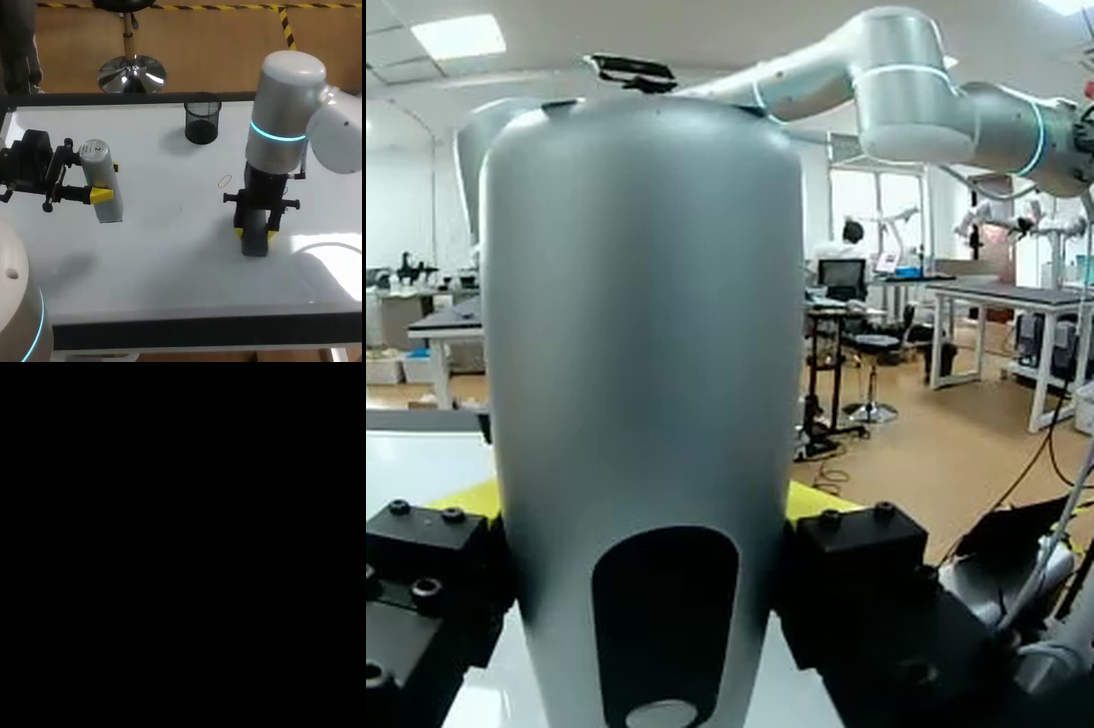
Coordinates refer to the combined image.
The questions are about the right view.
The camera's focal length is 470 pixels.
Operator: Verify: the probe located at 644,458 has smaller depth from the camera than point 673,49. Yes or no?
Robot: yes
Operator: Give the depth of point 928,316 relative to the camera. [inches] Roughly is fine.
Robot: It's 173 in away.
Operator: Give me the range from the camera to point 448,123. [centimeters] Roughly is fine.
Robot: It's roughly 376 cm from the lens.
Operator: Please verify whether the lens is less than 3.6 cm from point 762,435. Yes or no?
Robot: no
